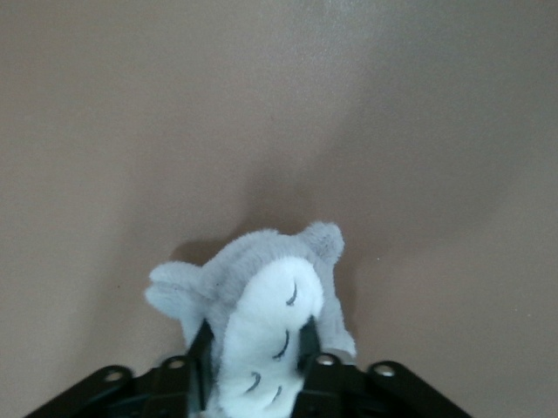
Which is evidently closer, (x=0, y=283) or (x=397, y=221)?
(x=397, y=221)

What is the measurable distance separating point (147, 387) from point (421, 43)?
203mm

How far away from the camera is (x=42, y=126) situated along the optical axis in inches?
7.89

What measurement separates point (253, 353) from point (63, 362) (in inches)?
6.60

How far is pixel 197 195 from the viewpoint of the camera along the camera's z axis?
0.200 metres

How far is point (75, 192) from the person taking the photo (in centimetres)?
20.5

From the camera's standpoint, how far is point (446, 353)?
204mm

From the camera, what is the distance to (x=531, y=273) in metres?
0.196

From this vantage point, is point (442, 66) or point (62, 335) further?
point (62, 335)

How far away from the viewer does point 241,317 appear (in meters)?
0.134

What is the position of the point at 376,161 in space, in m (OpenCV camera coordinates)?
(0.054, -0.028, 0.192)

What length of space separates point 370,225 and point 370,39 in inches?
4.06

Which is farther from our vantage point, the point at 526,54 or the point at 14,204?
the point at 14,204

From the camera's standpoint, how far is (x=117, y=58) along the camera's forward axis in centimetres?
19.2

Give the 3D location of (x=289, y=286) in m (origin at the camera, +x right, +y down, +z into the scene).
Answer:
(0.003, 0.031, 0.137)

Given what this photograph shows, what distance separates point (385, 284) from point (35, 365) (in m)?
0.238

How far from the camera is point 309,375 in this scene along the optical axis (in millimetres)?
107

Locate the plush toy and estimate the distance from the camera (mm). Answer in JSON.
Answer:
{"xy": [261, 305], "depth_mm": 135}
